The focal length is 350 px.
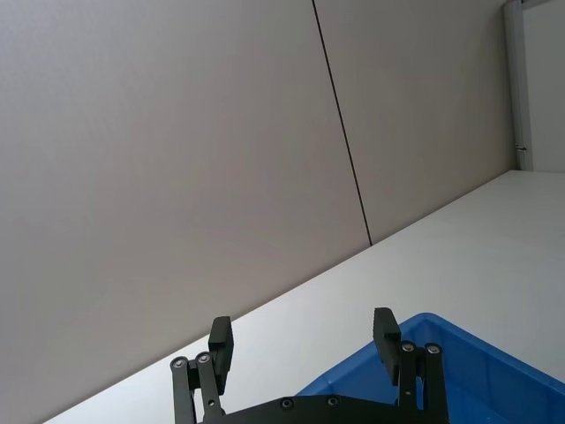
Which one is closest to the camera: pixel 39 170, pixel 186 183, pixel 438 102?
pixel 39 170

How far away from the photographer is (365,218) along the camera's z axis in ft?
2.151

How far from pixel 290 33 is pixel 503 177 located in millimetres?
592

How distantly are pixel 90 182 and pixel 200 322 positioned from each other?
0.857ft

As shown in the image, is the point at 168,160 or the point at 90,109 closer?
the point at 90,109

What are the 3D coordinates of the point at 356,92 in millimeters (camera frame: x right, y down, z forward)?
(125, -198, 601)

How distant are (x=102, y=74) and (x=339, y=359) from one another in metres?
0.456

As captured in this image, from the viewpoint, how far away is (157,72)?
459 mm

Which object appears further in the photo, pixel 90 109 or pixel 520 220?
pixel 520 220

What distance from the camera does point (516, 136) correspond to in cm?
79.2

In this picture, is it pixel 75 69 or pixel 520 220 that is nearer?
pixel 75 69

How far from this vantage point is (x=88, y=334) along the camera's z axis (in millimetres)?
468

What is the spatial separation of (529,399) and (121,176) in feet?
1.592

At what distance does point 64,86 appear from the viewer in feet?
1.362

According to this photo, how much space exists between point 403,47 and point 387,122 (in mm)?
137

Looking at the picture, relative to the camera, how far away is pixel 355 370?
0.307m

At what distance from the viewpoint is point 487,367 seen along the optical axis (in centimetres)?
29.0

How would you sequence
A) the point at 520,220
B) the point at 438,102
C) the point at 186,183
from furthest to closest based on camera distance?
the point at 438,102
the point at 520,220
the point at 186,183

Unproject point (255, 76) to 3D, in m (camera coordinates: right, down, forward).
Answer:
(-0.043, -0.195, 0.520)

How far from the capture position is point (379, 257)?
61.6 centimetres

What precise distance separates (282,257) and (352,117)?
270 millimetres

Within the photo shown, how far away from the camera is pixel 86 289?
18.06 inches

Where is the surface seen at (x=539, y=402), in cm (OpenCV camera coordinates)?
(19.0, 14.5, 25.6)
